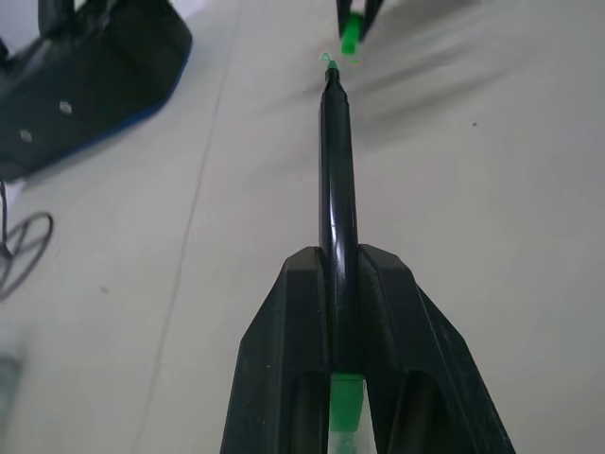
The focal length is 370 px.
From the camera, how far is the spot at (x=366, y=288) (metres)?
Around 0.080 metres.
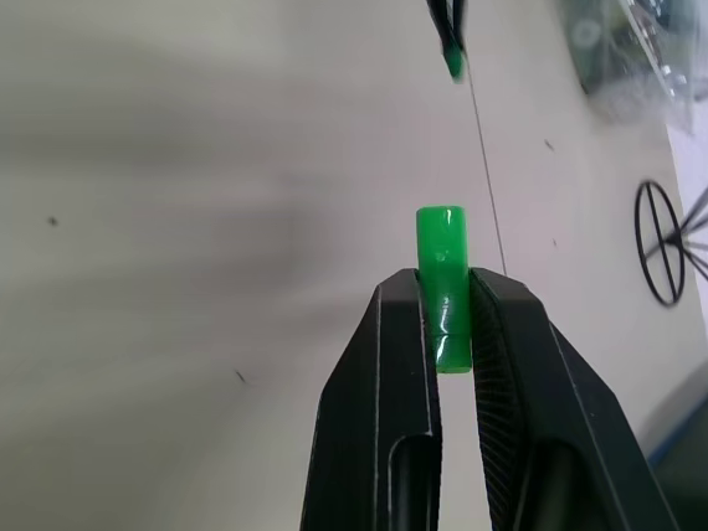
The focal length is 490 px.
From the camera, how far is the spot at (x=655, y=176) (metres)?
Around 0.533 metres.
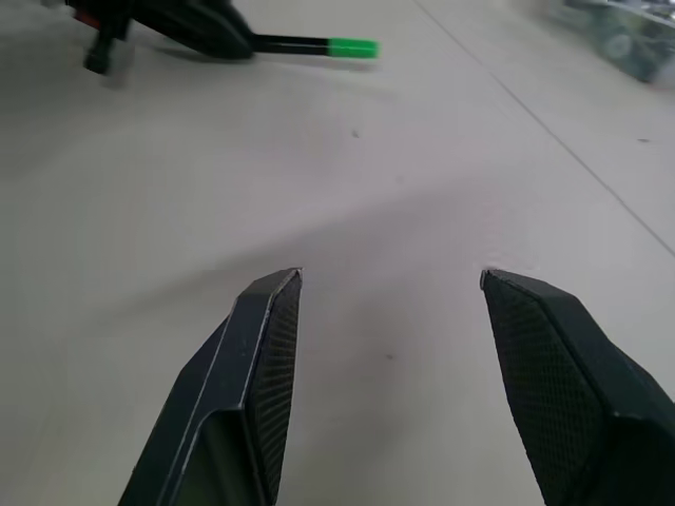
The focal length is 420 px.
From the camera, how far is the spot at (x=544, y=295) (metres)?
Around 0.076 metres.
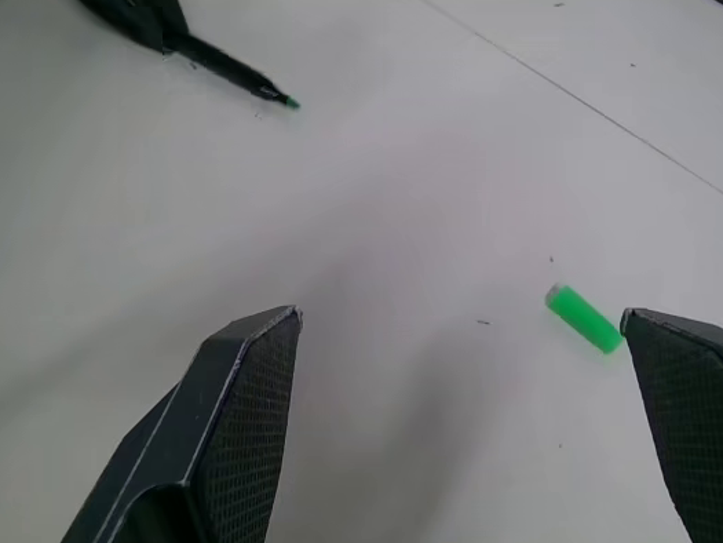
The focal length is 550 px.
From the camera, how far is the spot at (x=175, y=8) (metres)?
Around 0.270 metres.
